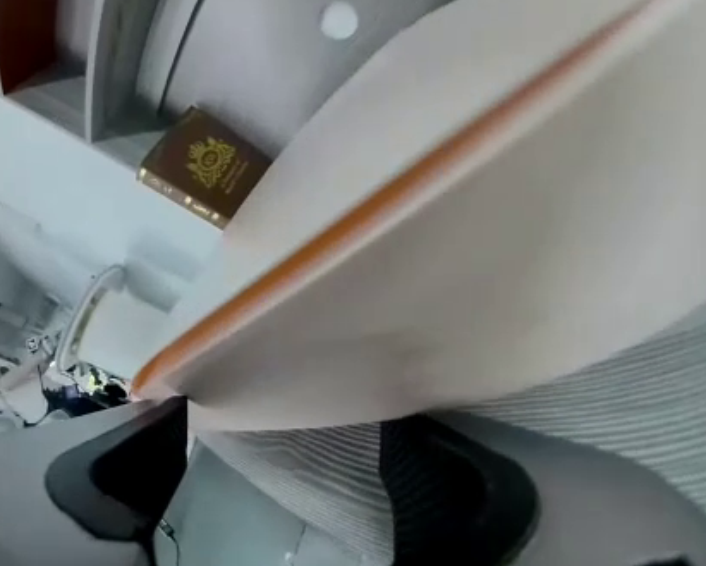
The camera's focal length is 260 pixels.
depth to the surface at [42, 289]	206.5 centimetres
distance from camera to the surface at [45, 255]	99.4 centimetres
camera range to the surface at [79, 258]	95.2 centimetres
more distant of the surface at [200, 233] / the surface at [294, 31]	the surface at [200, 233]
